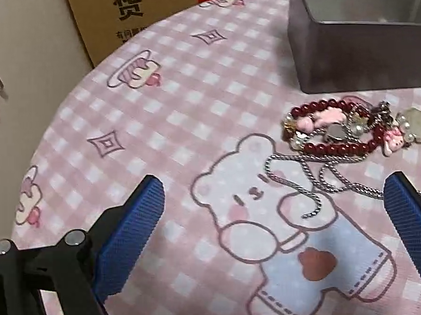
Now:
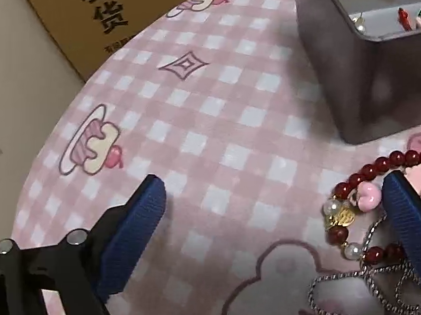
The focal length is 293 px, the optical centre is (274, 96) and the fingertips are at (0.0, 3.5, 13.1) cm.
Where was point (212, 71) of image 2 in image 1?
[228, 43]
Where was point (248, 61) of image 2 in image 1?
[252, 41]
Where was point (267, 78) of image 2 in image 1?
[262, 52]
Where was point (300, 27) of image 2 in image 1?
[288, 28]
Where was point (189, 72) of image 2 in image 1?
[213, 41]
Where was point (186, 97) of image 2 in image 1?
[209, 53]
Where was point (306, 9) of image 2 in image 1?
[294, 19]
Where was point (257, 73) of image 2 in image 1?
[256, 48]
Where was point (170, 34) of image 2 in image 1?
[201, 17]
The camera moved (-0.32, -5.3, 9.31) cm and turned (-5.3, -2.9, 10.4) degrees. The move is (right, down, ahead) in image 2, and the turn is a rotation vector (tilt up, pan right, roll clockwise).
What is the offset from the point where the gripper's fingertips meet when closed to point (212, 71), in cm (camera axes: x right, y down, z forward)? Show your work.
In image 1: (228, 43)
Lens distortion: small
With the camera's turn undone = (228, 43) rotated by (5.3, 2.9, -10.4) degrees = (231, 23)
Parallax in y = 23 - 71 = -48 px
Pixels from centre = 23 - 96 = -73 px
Depth = (focal length * move down - pixels from centre * move ahead) / parallax = (293 * (-5.3) - (-73) * 9.31) / (-48) = (-1552.9 - (-679.63)) / (-48) = -873.27 / (-48) = 18.2 cm
Right of the camera = (x - centre x) * depth / focal length = (212 - 274) * 18.2 / 293 = -3.9 cm
Down from the camera = (y - centre y) * depth / focal length = (71 - 96) * 18.2 / 293 = -1.6 cm
Offset = (right, down, depth) - fingertips = (-3.9, -1.6, 18.2) - (0.0, 3.5, 13.1) = (-3.9, -5.1, 5.1) cm
Between the fingers? no
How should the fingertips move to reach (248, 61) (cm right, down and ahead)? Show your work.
In image 1: (252, 41)
Lens distortion: small
With the camera's turn undone = (252, 41) rotated by (5.3, 2.9, -10.4) degrees = (254, 16)
Parallax in y = 16 - 61 = -45 px
Pixels from centre = 16 - 96 = -80 px
Depth = (focal length * move down - pixels from centre * move ahead) / parallax = (293 * (-5.3) - (-80) * 9.31) / (-45) = (-1552.9 - (-744.8)) / (-45) = -808.1 / (-45) = 18.0 cm
Right of the camera = (x - centre x) * depth / focal length = (248 - 274) * 18.0 / 293 = -1.6 cm
Down from the camera = (y - centre y) * depth / focal length = (61 - 96) * 18.0 / 293 = -2.2 cm
Offset = (right, down, depth) - fingertips = (-1.6, -2.2, 18.0) - (0.0, 3.5, 13.1) = (-1.6, -5.7, 4.9) cm
Between the fingers? no
